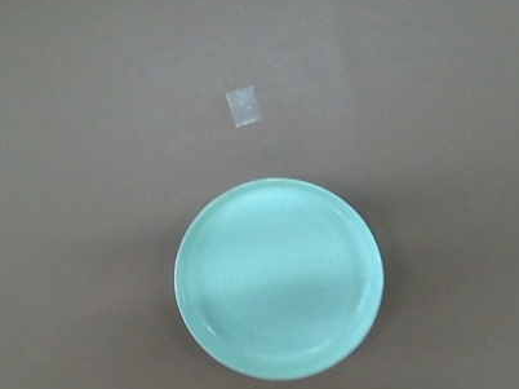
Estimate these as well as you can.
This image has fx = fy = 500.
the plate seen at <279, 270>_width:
7.2 in
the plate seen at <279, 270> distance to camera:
18.1 in
